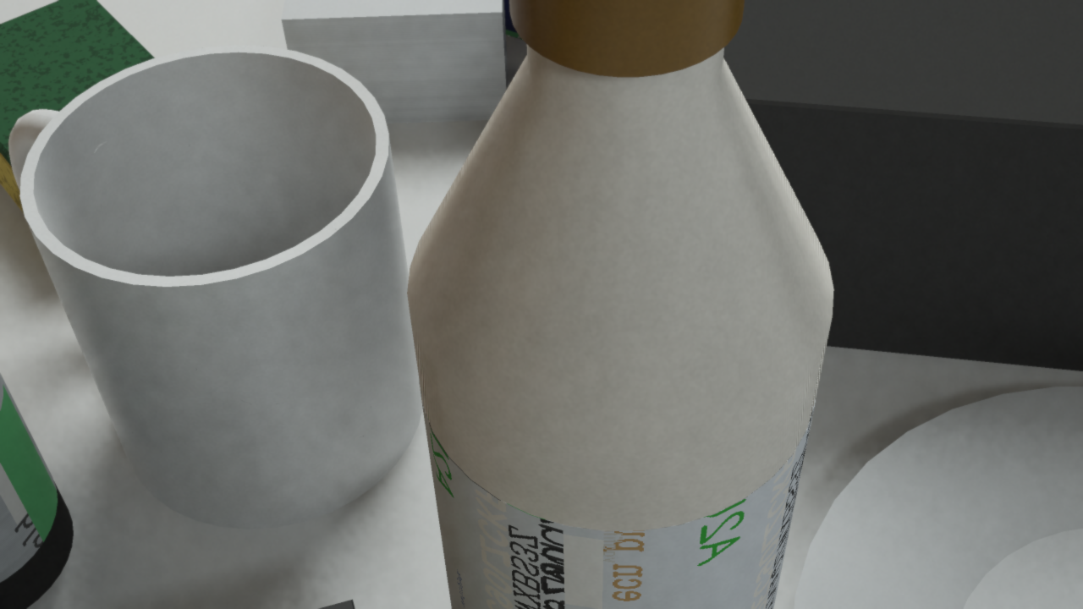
Relative to the camera, is the point at [469, 230] farther off than the block seen at [410, 52]?
=> No
I'm trying to tell which is farther from the camera, the mug seen at [251, 346] or the point at [517, 511].
=> The mug seen at [251, 346], by depth.
Give me the range from the camera to the point at [635, 439]. (in cm)
=> I'd estimate 18.6 cm.
Not the pixel distance, the real one: how far is the point at [263, 254] from the block seen at [410, 52] (cm)?
=> ~9.3 cm
Which is more close to camera, the point at [107, 114] or the point at [3, 8]?
=> It looks like the point at [107, 114] is nearer.
Out of the point at [263, 254] and the point at [901, 529], which is closer in?
=> It's the point at [901, 529].
I'm wondering how far the point at [517, 511] is from the mug seen at [251, 346]. (in cm)
=> Just about 11.6 cm.
